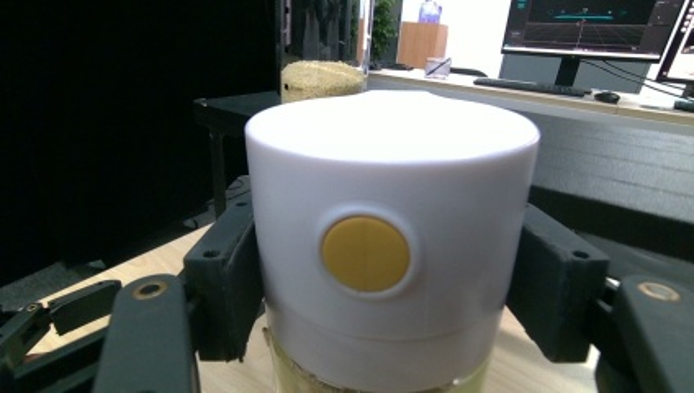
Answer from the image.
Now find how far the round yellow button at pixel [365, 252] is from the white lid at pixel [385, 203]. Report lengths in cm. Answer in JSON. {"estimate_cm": 1.0}
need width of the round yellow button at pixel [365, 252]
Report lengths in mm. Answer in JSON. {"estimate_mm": 15}
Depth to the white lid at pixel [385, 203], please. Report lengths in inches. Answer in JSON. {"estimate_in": 2.2}
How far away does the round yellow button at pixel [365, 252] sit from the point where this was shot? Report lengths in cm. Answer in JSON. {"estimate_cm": 6.0}
